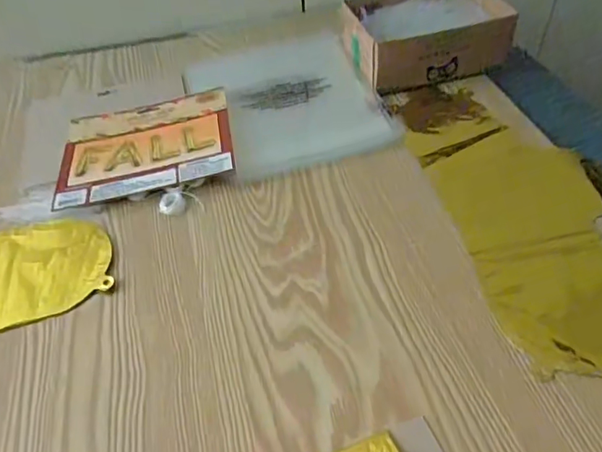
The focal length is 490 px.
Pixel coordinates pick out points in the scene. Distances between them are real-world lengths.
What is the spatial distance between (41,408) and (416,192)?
0.384m

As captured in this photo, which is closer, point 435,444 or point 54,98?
point 435,444

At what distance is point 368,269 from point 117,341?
225 millimetres

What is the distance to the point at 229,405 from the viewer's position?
36.9 centimetres

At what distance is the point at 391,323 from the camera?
1.330ft

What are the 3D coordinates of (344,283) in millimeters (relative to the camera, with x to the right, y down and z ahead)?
(39, 51, 434)

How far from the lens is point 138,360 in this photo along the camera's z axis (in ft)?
1.309

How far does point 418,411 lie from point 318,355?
0.085 m

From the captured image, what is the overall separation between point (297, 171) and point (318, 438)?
282 mm

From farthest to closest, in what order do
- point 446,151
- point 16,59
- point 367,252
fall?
point 16,59 → point 446,151 → point 367,252

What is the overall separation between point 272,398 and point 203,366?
63mm

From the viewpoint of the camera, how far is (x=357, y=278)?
1.436ft

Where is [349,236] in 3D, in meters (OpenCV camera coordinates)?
(0.046, 0.010, 0.471)

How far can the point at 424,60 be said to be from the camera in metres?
0.616

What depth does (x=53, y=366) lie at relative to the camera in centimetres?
40.0

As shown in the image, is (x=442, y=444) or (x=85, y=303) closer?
(x=442, y=444)

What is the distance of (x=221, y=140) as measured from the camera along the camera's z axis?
551mm

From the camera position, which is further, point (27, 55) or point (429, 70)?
point (27, 55)

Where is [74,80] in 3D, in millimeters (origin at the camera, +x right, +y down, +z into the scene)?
(-317, -203, 688)

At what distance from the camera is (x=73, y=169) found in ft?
1.800

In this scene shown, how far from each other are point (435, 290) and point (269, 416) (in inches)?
6.85

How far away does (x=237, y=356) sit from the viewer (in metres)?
0.395

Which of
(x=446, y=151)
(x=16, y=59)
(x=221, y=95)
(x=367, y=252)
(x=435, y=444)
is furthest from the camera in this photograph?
(x=16, y=59)
